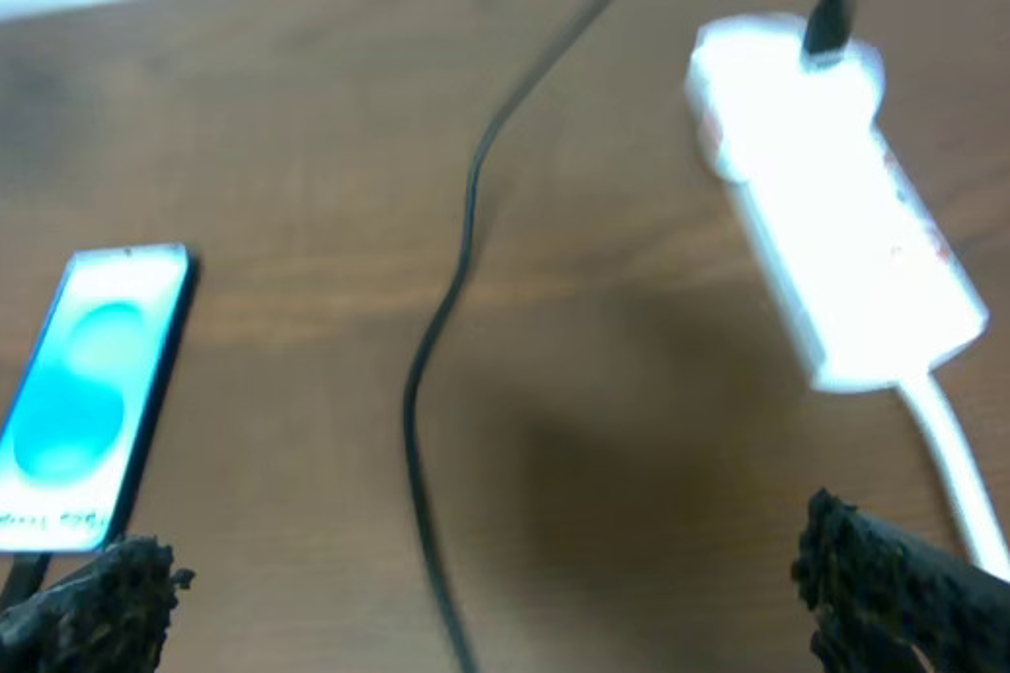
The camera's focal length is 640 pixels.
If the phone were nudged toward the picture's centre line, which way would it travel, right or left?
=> right
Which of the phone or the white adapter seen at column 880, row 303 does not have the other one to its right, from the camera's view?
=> the white adapter
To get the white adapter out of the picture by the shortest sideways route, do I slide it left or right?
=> right
